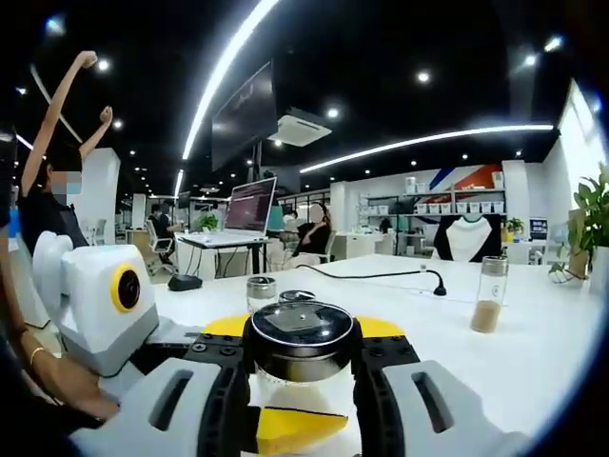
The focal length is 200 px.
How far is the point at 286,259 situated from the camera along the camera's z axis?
7.355 ft

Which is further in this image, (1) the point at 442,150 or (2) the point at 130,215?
(2) the point at 130,215

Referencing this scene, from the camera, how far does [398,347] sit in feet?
0.220

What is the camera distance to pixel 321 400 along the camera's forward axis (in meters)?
0.087

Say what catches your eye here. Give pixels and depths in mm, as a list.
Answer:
- bottle lid (302,335): 86 mm

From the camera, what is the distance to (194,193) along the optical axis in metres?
5.525

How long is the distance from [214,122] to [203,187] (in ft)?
17.070

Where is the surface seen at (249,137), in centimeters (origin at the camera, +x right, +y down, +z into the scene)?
(-21.2, -36.8, 73.4)

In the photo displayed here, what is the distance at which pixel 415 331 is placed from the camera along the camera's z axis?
0.861 feet

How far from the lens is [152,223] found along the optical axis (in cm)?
280.1

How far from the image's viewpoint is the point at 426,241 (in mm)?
3787

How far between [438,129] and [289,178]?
3360 mm

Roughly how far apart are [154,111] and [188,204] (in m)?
2.105

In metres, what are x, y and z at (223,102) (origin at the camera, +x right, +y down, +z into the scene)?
(-1.255, -2.001, 2.550)

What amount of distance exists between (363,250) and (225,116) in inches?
123.18

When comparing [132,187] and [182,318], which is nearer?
[182,318]

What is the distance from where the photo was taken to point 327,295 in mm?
480

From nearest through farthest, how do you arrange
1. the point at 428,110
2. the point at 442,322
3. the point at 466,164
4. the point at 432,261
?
1. the point at 442,322
2. the point at 432,261
3. the point at 428,110
4. the point at 466,164
